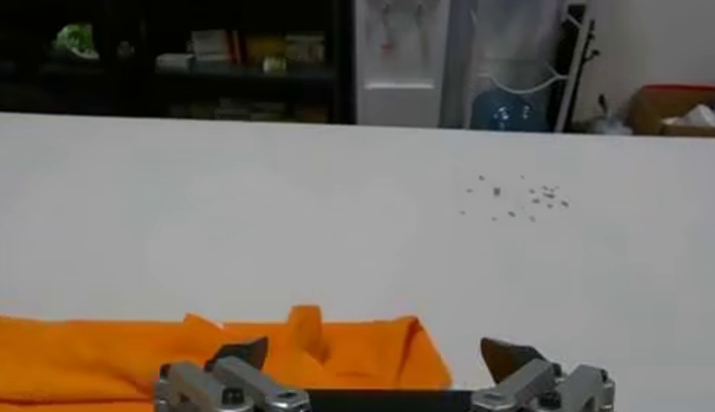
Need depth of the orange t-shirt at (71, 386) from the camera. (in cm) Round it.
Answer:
32 cm
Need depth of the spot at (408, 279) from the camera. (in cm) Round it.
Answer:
41 cm
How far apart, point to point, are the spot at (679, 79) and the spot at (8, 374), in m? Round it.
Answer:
2.32 m
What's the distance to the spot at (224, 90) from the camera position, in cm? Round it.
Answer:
208 cm
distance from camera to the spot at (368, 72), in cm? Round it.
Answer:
167 cm
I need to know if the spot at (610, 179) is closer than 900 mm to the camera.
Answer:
yes
